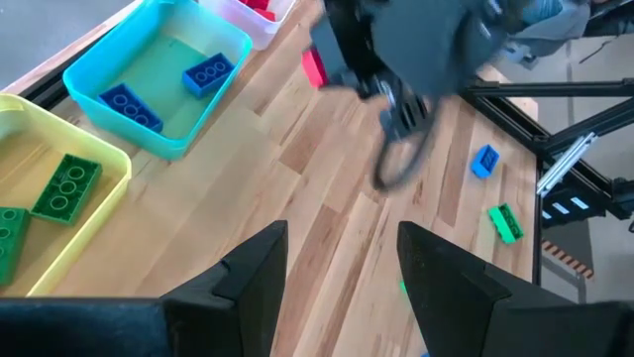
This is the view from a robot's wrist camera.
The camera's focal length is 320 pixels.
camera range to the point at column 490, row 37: 7.0 inches
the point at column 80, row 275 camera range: 11.8 inches
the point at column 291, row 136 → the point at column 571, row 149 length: 23.8 inches
